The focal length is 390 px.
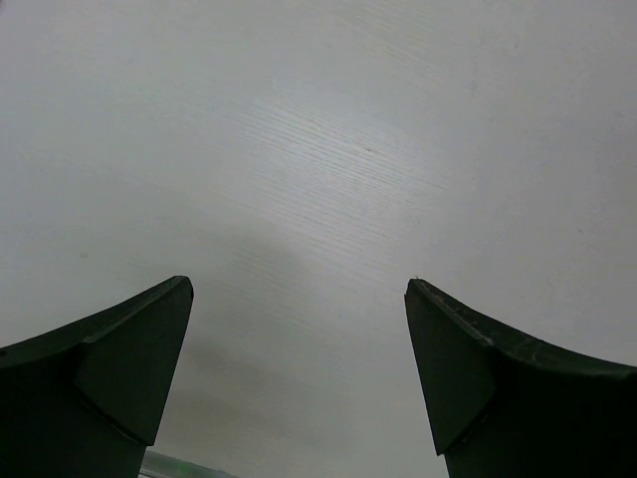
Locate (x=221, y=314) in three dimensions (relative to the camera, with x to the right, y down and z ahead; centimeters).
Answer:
(-7.2, 5.8, 31.5)

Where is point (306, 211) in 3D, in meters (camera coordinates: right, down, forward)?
(-0.004, -0.026, 0.324)

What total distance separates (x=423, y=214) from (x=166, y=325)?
26.0 centimetres

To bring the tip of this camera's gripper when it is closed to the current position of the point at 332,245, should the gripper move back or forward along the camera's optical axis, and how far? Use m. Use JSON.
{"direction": "forward", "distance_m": 0.178}

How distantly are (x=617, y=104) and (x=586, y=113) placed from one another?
3.3 centimetres

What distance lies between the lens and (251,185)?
318mm

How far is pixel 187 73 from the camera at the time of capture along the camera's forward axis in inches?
12.20

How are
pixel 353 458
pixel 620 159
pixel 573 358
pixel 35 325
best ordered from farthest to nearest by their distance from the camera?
pixel 620 159, pixel 353 458, pixel 35 325, pixel 573 358

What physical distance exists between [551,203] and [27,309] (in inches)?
17.67

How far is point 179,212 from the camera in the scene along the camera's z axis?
0.31m

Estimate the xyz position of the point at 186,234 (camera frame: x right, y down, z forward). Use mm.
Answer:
(-99, -7, 312)

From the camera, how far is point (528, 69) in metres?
0.35

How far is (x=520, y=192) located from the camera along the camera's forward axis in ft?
1.14

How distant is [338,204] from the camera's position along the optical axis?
32.7 centimetres

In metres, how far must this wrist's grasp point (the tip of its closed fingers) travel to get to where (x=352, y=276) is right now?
0.18

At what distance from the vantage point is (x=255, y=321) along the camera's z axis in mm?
319

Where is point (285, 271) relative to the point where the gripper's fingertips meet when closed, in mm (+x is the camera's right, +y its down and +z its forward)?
(-16, 7, 173)

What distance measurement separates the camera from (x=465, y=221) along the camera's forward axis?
0.34 metres

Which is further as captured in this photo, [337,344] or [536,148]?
[536,148]

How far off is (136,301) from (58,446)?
4.6 centimetres

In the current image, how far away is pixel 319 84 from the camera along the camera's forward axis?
324mm

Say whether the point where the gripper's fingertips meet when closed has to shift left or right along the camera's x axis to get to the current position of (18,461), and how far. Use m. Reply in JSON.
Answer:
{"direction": "left", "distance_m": 0.046}

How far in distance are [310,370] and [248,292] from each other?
0.274 feet

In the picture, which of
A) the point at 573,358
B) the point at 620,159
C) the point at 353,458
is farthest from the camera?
the point at 620,159

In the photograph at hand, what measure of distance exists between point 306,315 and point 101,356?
243 millimetres

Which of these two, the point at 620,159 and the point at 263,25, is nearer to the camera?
the point at 263,25

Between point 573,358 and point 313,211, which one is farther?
point 313,211
